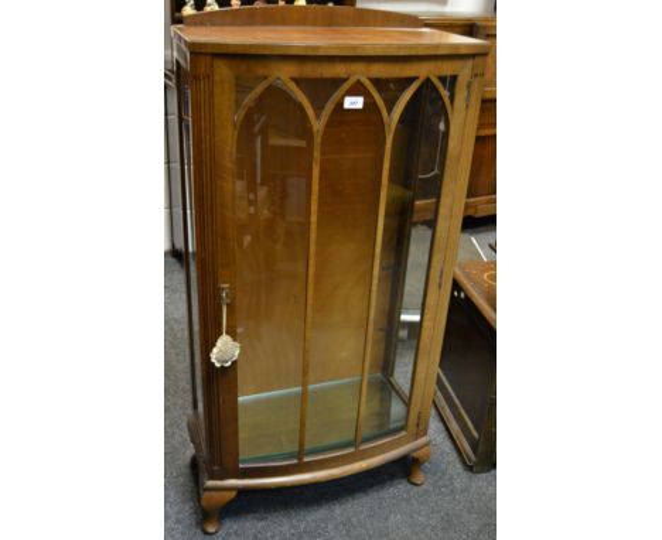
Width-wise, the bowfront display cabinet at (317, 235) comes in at 0.60 metres.
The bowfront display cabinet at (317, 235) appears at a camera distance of 2.02 metres.
